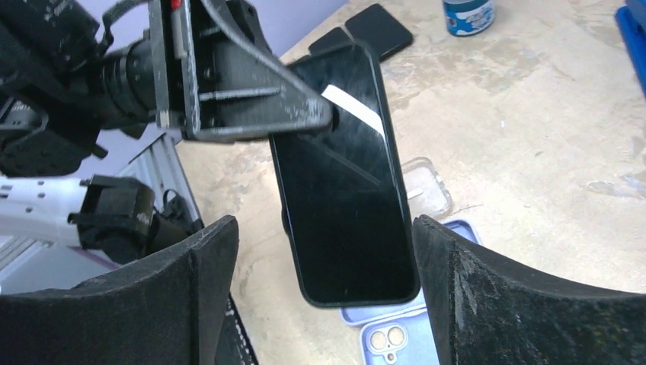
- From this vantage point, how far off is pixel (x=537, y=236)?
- 301 mm
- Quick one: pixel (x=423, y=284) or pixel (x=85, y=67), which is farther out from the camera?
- Pixel (x=85, y=67)
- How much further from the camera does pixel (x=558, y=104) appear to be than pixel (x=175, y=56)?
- 156 mm
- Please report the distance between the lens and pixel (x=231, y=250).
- 139 mm
